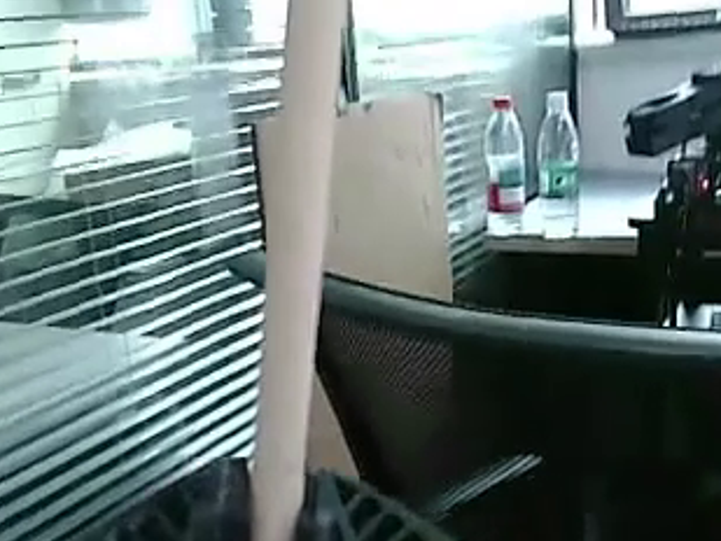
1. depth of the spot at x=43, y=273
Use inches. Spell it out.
Forty-one inches
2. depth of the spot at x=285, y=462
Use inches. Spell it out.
Five inches
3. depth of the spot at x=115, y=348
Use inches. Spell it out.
Forty-four inches
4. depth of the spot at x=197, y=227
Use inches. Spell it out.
Forty-nine inches
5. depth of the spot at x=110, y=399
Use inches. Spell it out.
Forty-four inches
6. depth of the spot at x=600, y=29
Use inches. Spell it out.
Ninety-one inches
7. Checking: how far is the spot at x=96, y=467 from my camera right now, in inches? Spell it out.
Forty-three inches
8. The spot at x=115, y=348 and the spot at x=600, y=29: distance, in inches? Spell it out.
Sixty-one inches
